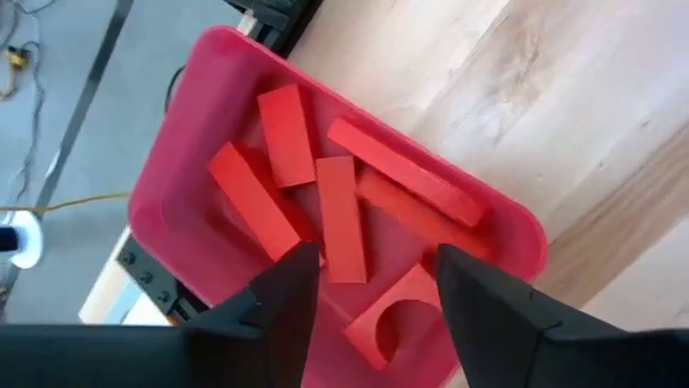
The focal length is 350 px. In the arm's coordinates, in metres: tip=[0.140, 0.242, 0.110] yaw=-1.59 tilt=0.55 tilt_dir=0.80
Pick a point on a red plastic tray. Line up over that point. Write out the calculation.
Red plastic tray: pixel (173, 162)
Spot straight below the gripper: (432, 235)
Offset right in the picture ≈ -0.136 m
Offset up in the picture ≈ 0.041 m
Picture right, in the arm's axes = (cos(yaw), sin(yaw)) = (cos(-1.59), sin(-1.59)) = (-0.019, -1.000)
Picture up, in the arm's axes = (-sin(yaw), cos(yaw)) = (1.000, -0.019)
Move = offset right × picture right + offset up × picture up = -0.136 × (-0.019, -1.000) + 0.041 × (1.000, -0.019) = (0.044, 0.135) m
Target = tip + move = (0.140, 0.242) + (0.044, 0.135) = (0.184, 0.377) m
Length of the move = √(0.044² + 0.135²) = 0.142 m
Lined up already (within 0.02 m)? 0.142 ≥ 0.02, so no
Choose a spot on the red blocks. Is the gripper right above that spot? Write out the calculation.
Red blocks: pixel (336, 217)
Spot straight below the gripper: (432, 235)
Offset right in the picture ≈ -0.053 m
Offset up in the picture ≈ 0.009 m
Picture right, in the arm's axes = (cos(yaw), sin(yaw)) = (cos(-1.59), sin(-1.59)) = (-0.019, -1.000)
Picture up, in the arm's axes = (-sin(yaw), cos(yaw)) = (1.000, -0.019)
Move = offset right × picture right + offset up × picture up = -0.053 × (-0.019, -1.000) + 0.009 × (1.000, -0.019) = (0.010, 0.053) m
Target = tip + move = (0.140, 0.242) + (0.010, 0.053) = (0.150, 0.295) m
Length of the move = √(0.010² + 0.053²) = 0.054 m
Lined up (within 0.02 m)? 0.054 ≥ 0.02, so no
